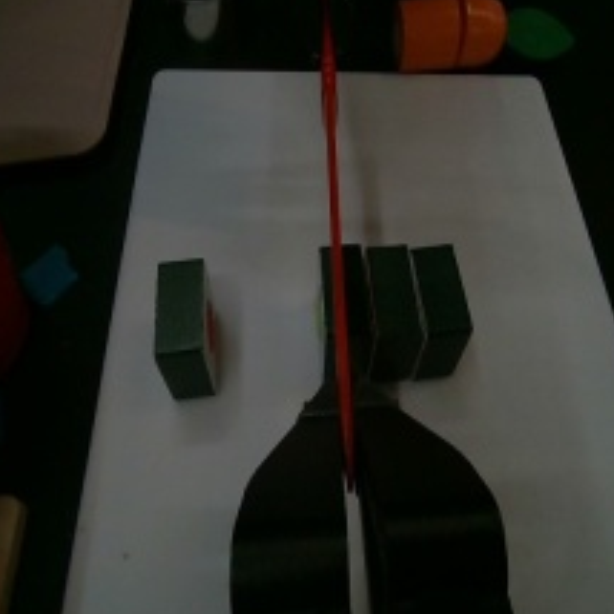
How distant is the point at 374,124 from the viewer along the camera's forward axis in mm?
293

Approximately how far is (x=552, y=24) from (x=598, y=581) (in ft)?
1.00

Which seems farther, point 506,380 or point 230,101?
point 230,101

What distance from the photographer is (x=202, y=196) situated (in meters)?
0.27

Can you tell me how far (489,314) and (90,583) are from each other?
0.21 m

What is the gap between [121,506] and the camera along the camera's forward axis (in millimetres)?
197

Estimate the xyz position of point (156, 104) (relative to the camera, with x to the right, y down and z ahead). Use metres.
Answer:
(-0.097, -0.098, 0.296)

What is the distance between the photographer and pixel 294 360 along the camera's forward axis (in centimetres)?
22.5

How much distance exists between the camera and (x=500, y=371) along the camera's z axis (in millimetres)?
224

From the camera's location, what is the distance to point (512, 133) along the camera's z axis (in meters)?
0.29

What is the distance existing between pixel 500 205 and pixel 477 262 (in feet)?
0.12

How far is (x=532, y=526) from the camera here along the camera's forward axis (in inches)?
7.59

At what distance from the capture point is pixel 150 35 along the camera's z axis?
326 mm

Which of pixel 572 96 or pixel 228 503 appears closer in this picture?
pixel 228 503

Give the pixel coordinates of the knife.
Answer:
[331, 190]

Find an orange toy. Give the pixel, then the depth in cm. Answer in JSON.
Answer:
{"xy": [449, 24], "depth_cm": 29.9}

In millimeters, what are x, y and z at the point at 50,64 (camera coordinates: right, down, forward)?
(-172, -122, 309)

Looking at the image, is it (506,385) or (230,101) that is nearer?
(506,385)

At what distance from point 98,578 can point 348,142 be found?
22.5 cm
